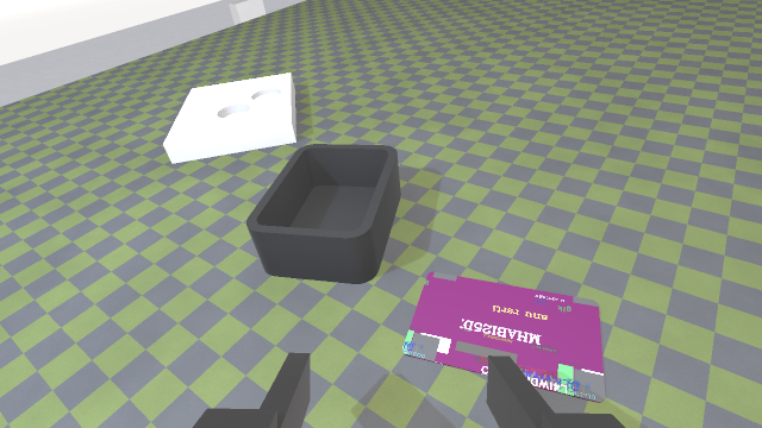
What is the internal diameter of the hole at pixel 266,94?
30 mm

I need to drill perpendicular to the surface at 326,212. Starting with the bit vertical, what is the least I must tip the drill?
0°

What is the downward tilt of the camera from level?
38°

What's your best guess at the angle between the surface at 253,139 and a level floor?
90°

